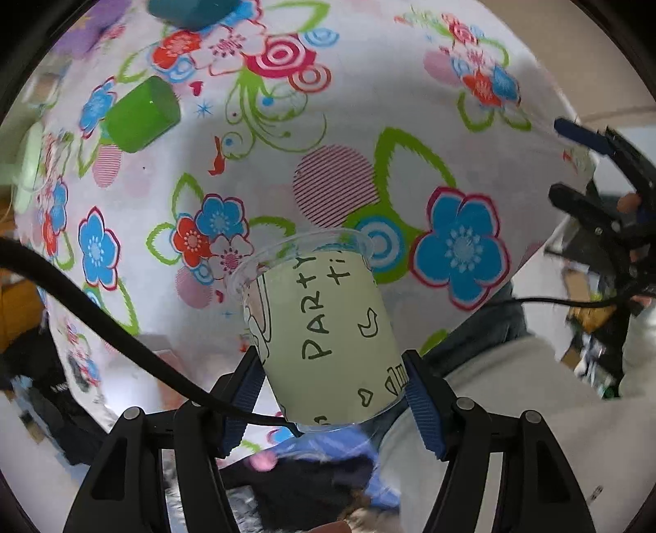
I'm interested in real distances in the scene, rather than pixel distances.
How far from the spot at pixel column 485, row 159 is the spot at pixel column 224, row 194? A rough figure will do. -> 20 centimetres
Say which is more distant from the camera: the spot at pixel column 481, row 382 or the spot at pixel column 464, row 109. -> the spot at pixel column 481, row 382
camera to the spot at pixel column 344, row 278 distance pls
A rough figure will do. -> 9 centimetres
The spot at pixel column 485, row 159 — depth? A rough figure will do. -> 15 centimetres
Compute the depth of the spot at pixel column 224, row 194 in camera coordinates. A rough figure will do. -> 17 centimetres
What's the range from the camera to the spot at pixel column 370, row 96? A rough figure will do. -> 14 centimetres
